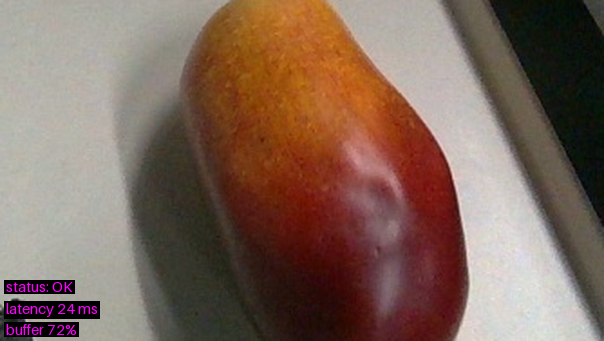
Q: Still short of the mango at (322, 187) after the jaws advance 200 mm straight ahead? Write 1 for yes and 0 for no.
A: 0
